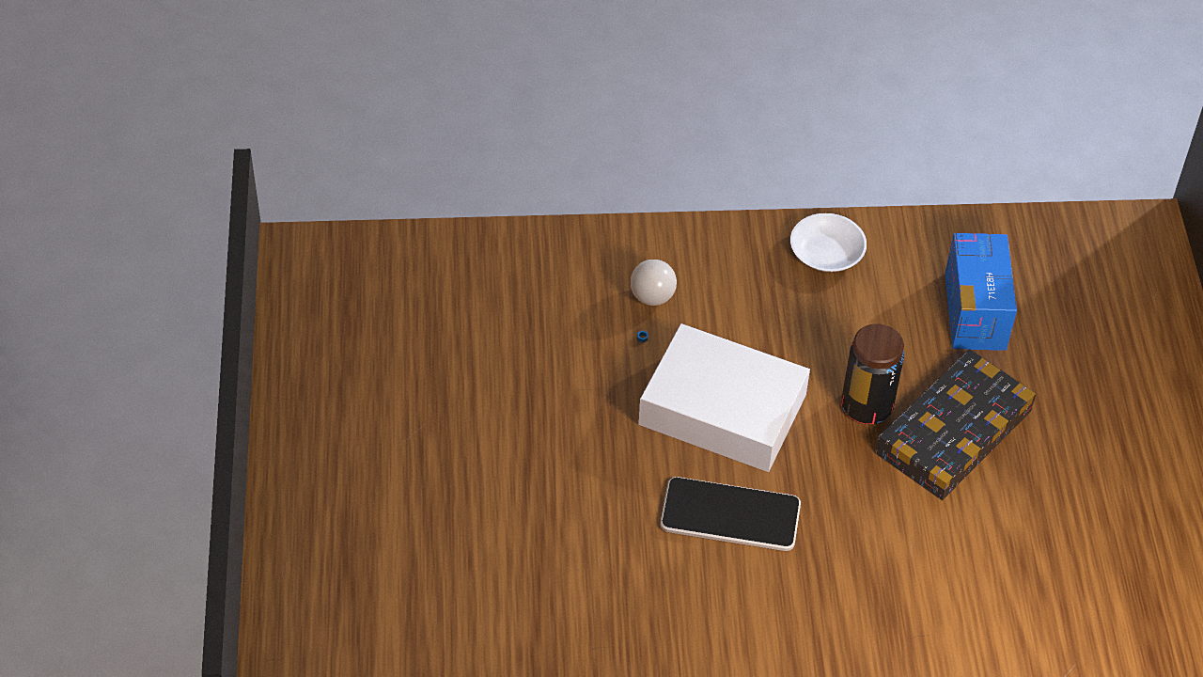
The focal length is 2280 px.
At what distance from the camera does the phone seen at (730, 513) appear? Use meters.
2.60 m
At what distance from the camera does the spot at pixel (698, 338) appear? Use meters.
2.71 m
At what distance from the camera does the box seen at (980, 291) appear? Use meters.
2.73 m
At what distance from the camera does the spot at pixel (437, 285) appear? Use meters.
2.82 m
At what distance from the camera does the spot at pixel (1046, 91) appear? Use meters.
4.27 m
